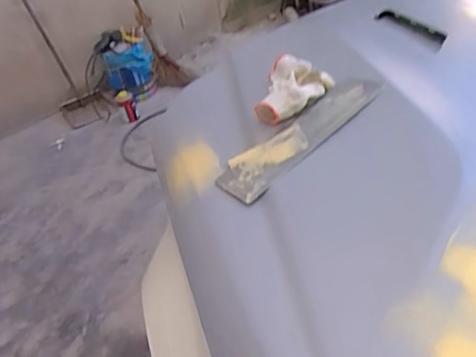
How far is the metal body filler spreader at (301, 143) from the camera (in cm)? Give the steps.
Endpoints: (229, 195), (364, 80)
Real size: about 30.2 cm
Size in pixels = sqrt((364 - 229)^2 + (195 - 80)^2) = 177 px
Focal length: about 470 px
Distance = focal length * real size / size in pixels = 470 * 30.2 / 177 = 80.2 cm
